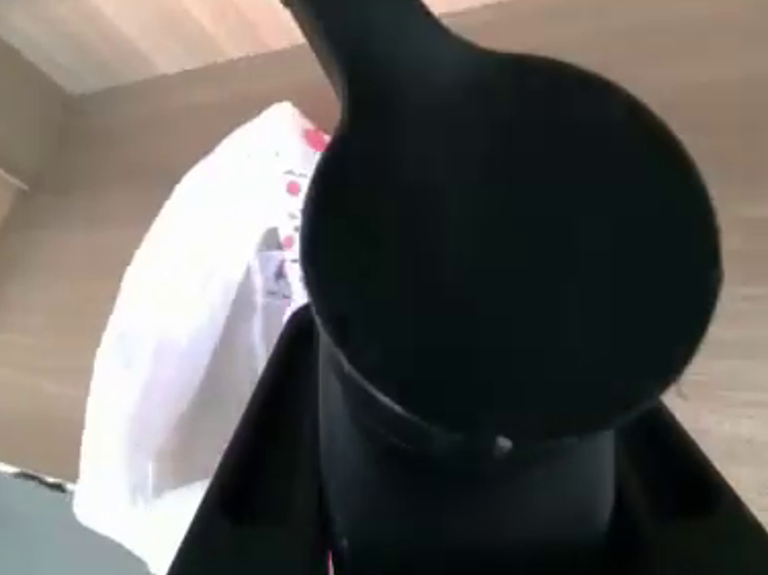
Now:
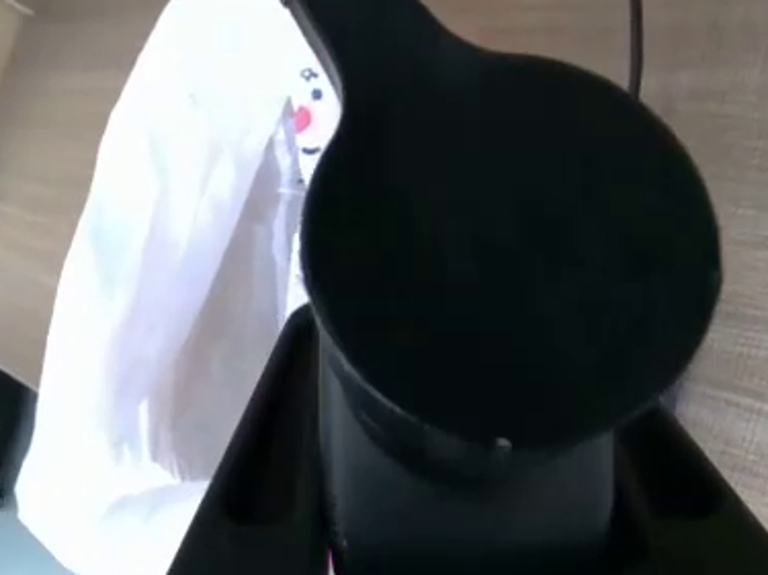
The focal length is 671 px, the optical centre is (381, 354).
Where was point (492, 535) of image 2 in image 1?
on the gripper
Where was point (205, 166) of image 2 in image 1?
[203, 285]
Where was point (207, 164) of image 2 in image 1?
[204, 283]
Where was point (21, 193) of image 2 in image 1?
[19, 323]
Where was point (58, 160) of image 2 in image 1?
[56, 296]
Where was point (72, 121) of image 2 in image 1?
[69, 266]
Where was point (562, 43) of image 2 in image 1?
hidden
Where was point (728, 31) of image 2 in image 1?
hidden
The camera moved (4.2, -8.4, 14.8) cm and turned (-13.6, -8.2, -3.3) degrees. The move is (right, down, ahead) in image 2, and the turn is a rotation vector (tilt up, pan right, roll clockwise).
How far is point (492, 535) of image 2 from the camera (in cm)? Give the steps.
In image 1: it moves with the camera, so can't triangulate
Estimated depth ≈ 7.6 cm
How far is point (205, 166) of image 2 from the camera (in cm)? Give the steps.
In image 1: (203, 285)
Lens distortion: small
With the camera's turn undone = (203, 285) rotated by (13.6, 8.2, 3.3) degrees = (305, 113)
Parallax in x = 305 - 205 = 100 px
Pixels from centre = 305 - 381 = -76 px
Depth = (focal length × move right - pixels from centre × move ahead) / parallax = (671 × 4.2 - (-76) × 14.8) / 100 = (2818.2 - (-1124.8)) / 100 = 3943 / 100 = 39.4 cm
